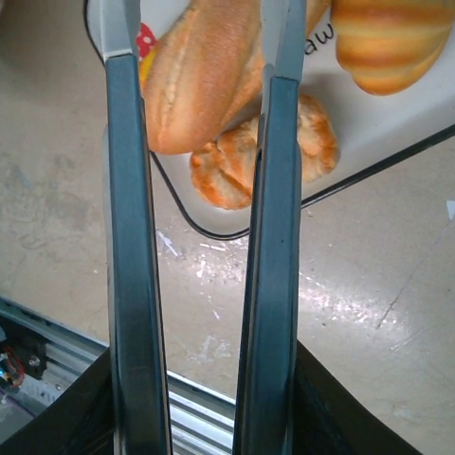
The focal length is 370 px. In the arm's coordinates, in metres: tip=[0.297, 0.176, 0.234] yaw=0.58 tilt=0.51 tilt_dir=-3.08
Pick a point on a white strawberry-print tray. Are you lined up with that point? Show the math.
White strawberry-print tray: at (380, 130)
Where the gripper would land: (205, 351)
Error right in the image ≈ 0.030 m
Error up in the image ≈ 0.056 m
Image right, in the arm's axes = (cos(yaw), sin(yaw)) = (cos(0.58), sin(0.58)) = (0.836, 0.548)
Image up, in the arm's axes = (-sin(yaw), cos(yaw)) = (-0.548, 0.836)
Move = error right · image right + error up · image up = 0.030 · (0.836, 0.548) + 0.056 · (-0.548, 0.836) = (-0.006, 0.063) m
Target = tip + move = (0.297, 0.176) + (-0.006, 0.063) = (0.291, 0.239) m
Distance to move = √((-0.006)² + 0.063²) = 0.063 m
Lined up (within 0.02 m)? 0.063 ≥ 0.02, so no
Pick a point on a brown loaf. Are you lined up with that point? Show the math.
Brown loaf: at (391, 40)
Where the gripper would land: (205, 351)
Error right in the image ≈ 0.032 m
Error up in the image ≈ 0.104 m
Image right, in the arm's axes = (cos(yaw), sin(yaw)) = (cos(0.58), sin(0.58)) = (0.836, 0.548)
Image up, in the arm's axes = (-sin(yaw), cos(yaw)) = (-0.548, 0.836)
Move = error right · image right + error up · image up = 0.032 · (0.836, 0.548) + 0.104 · (-0.548, 0.836) = (-0.030, 0.104) m
Target = tip + move = (0.297, 0.176) + (-0.030, 0.104) = (0.267, 0.280) m
Distance to move = √((-0.030)² + 0.104²) = 0.108 m
Lined up (within 0.02 m)? 0.108 ≥ 0.02, so no
